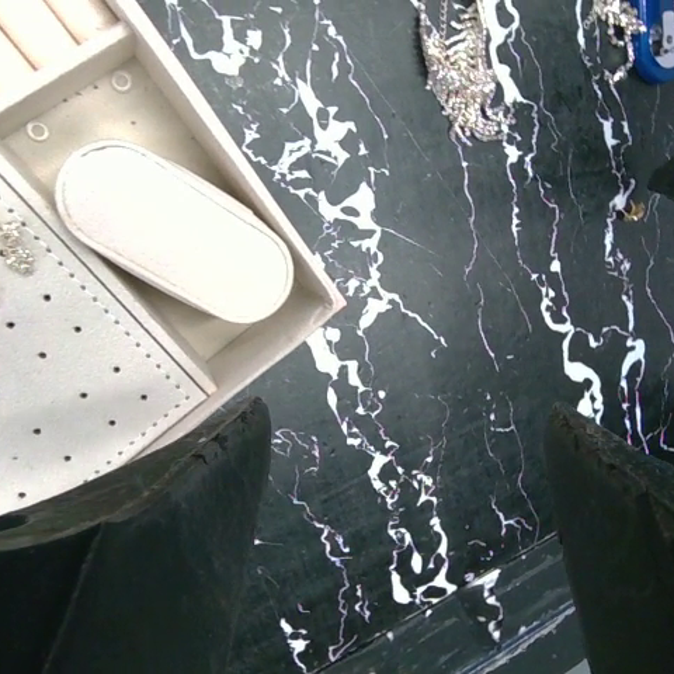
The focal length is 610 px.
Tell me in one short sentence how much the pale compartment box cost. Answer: I can't tell the box's price from a photo.
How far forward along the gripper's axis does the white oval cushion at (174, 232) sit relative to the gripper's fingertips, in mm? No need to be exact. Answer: 56 mm
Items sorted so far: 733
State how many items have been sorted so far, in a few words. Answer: 733 items sorted
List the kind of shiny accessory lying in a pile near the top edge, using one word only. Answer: Jewelry
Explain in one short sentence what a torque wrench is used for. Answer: A torque wrench tightens a bolt or nut to a specific torque.
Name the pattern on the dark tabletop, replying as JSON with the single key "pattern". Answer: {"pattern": "marble veining"}
